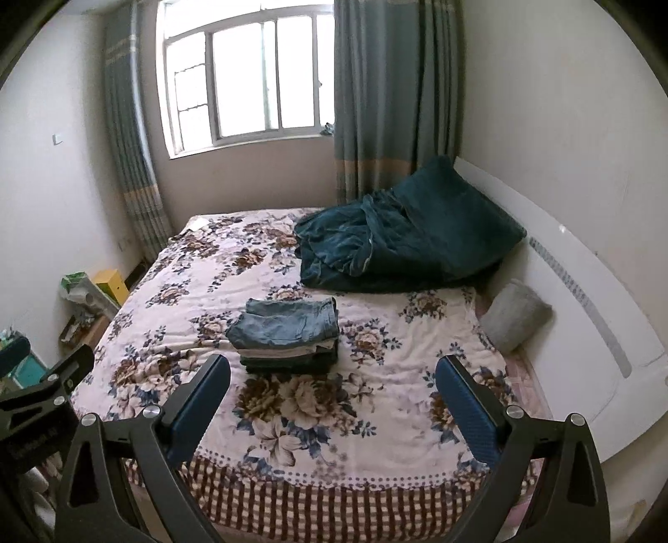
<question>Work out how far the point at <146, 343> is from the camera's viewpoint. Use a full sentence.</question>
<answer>In camera coordinates, the point at <146, 343> has a depth of 0.83 m.</answer>
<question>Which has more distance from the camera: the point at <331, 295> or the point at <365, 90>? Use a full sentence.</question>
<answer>Between the point at <365, 90> and the point at <331, 295>, the one lying at greater depth is the point at <365, 90>.</answer>
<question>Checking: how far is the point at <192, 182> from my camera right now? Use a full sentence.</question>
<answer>The point at <192, 182> appears at a camera distance of 1.82 m.</answer>
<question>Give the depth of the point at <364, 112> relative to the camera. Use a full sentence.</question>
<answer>In this image, the depth of the point at <364, 112> is roughly 1.39 m.</answer>
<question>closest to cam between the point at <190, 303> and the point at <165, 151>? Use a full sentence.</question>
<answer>Between the point at <165, 151> and the point at <190, 303>, the nearer to the camera turns out to be the point at <190, 303>.</answer>
